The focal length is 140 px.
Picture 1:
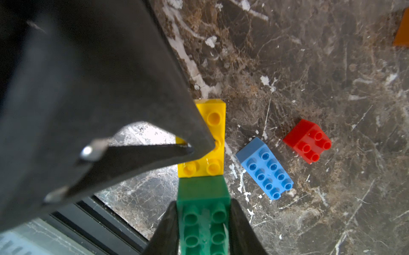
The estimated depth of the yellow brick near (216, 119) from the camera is 86 mm.
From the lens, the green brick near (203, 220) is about 85 mm away.
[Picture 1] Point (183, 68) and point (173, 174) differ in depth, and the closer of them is point (183, 68).
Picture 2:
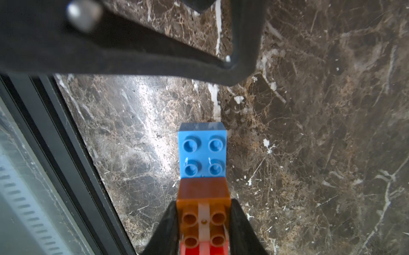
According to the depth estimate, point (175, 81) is 154 mm from the camera.
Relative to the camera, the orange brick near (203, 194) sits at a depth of 86 mm.
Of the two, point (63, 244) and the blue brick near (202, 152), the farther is point (63, 244).
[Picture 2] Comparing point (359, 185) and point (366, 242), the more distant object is point (366, 242).
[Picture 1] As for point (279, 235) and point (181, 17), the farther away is point (279, 235).
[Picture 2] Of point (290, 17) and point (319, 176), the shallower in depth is point (290, 17).
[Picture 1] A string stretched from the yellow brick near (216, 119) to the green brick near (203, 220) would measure 57 mm.
